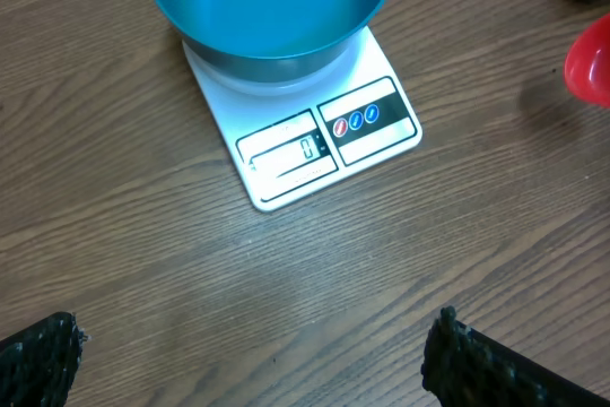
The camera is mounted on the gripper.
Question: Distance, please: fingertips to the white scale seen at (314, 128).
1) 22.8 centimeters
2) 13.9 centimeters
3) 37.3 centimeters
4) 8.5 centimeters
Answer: 1

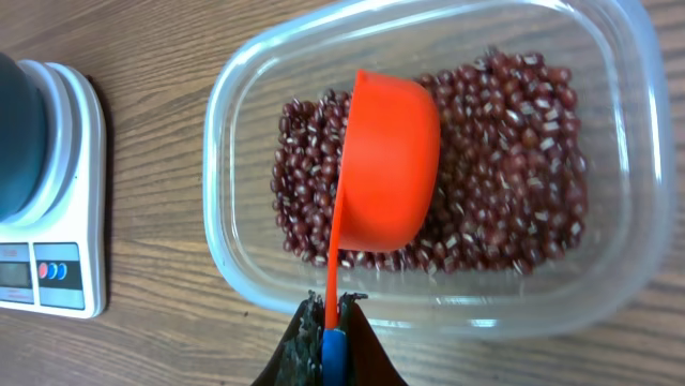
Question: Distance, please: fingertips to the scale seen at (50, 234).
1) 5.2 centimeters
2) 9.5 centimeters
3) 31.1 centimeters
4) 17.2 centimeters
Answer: 3

